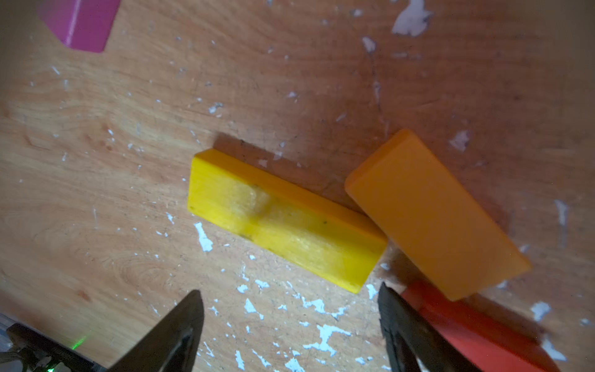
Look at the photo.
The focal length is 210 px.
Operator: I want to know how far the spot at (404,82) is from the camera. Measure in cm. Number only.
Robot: 7.6
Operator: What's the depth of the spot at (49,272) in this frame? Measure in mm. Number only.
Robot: 212
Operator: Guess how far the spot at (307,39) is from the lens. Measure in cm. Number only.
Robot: 8.0
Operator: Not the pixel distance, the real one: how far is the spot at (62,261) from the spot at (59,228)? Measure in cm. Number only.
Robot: 4.2
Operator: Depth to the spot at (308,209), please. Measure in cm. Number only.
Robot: 8.8
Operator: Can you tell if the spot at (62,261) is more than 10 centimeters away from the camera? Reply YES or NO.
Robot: YES
